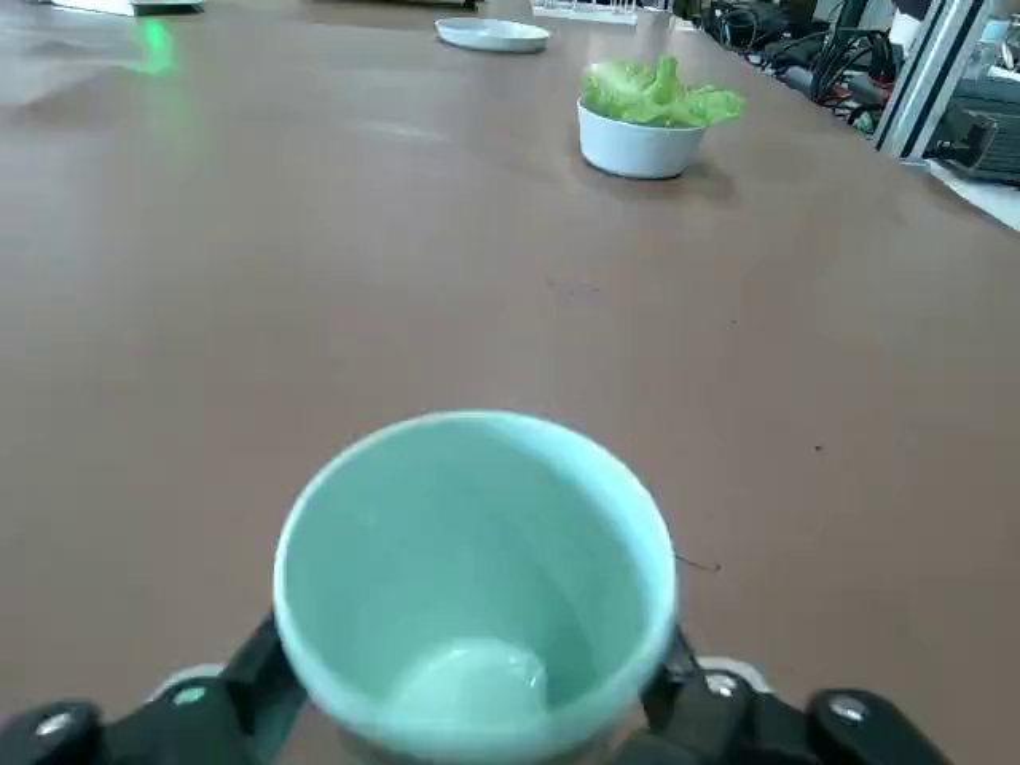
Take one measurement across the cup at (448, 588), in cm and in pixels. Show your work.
Real size ~ 7.8 cm
Opposite edges: (274, 588), (676, 588)
Size in pixels = 676 - 274 = 402 px
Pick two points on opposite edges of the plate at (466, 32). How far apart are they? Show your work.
Real size ~ 17.2 cm
Opposite edges: (436, 30), (548, 39)
Size in pixels = sqrt((548 - 436)**2 + (39 - 30)**2) = 112 px
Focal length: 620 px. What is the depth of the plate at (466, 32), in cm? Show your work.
Depth = focal length * real size / size in pixels = 620 * 17.2 / 112 = 95.2 cm
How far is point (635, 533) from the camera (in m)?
0.13
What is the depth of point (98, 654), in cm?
17.7
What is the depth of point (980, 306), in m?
0.41
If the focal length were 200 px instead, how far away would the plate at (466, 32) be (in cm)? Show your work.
Depth = focal length * real size / size in pixels = 200 * 17.2 / 112 = 30.7 cm
